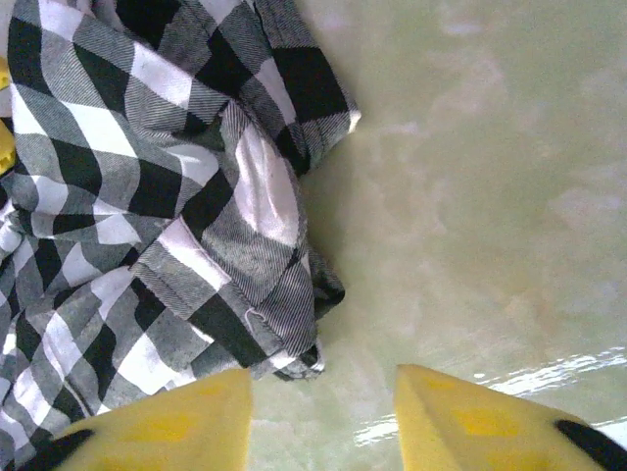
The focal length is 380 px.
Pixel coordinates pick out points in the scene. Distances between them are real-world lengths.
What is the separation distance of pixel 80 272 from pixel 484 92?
0.301m

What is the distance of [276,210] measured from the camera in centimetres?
15.1

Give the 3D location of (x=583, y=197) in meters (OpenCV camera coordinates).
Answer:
(0.102, -0.015, 0.144)

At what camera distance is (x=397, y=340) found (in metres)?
0.184

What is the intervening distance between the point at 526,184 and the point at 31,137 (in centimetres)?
30.1

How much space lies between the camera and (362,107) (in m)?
0.183

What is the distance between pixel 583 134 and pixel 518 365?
0.312 feet

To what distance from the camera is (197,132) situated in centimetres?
16.1

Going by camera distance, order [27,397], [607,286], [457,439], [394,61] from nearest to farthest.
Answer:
[457,439]
[607,286]
[394,61]
[27,397]

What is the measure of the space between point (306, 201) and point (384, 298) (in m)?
0.064

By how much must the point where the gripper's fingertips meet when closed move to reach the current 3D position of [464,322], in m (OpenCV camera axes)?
(0.064, 0.002, 0.076)

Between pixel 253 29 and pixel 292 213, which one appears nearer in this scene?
pixel 292 213

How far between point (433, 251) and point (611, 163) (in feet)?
0.241

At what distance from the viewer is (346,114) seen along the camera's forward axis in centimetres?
17.6

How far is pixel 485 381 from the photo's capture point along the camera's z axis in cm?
16.6

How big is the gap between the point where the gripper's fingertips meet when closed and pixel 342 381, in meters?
0.116

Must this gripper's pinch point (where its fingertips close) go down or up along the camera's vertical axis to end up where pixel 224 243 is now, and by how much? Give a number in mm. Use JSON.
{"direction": "up", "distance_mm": 33}

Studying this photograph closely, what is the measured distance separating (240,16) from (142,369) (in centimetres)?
21.5

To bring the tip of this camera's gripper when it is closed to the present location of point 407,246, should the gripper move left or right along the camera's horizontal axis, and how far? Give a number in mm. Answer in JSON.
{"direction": "right", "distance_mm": 41}

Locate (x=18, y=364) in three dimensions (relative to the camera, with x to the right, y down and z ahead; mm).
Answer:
(-259, 112, 328)

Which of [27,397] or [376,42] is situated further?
[27,397]

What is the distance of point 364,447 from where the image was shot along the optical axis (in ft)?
0.650

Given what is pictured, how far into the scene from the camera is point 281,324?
0.166 m

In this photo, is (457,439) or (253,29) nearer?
(457,439)

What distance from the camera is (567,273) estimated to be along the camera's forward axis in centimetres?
14.8

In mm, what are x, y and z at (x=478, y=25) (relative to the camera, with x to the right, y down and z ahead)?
(67, -87, 156)

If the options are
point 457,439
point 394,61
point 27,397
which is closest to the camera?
point 457,439
